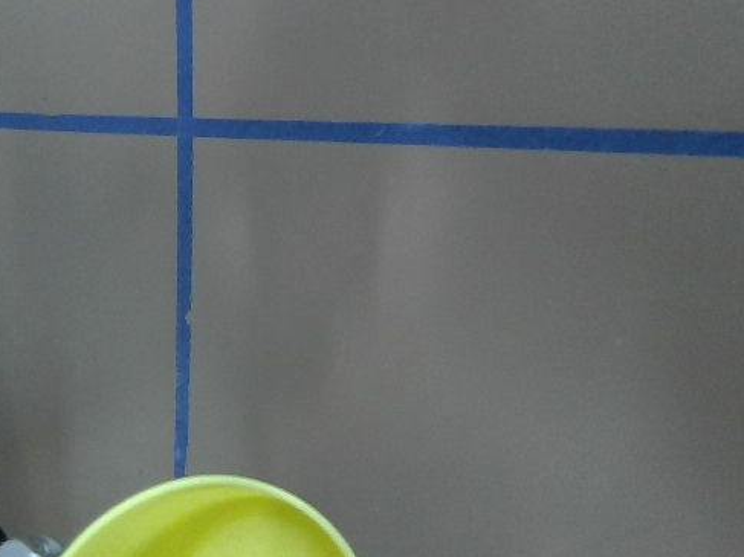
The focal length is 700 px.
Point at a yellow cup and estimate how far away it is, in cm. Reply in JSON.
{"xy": [200, 542], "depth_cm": 21.4}
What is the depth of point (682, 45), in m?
0.300
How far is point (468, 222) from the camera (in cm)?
34.7
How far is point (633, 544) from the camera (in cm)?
33.2
